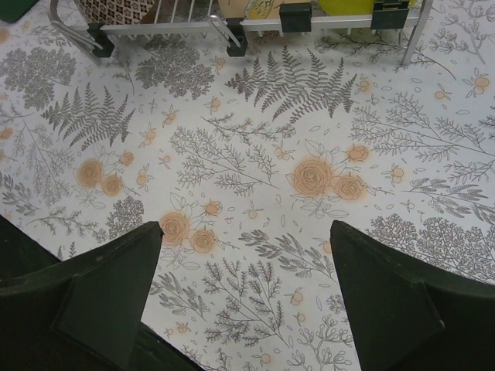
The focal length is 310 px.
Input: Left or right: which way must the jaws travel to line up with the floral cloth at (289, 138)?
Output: right
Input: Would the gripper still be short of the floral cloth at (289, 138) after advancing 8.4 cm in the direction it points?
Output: Yes
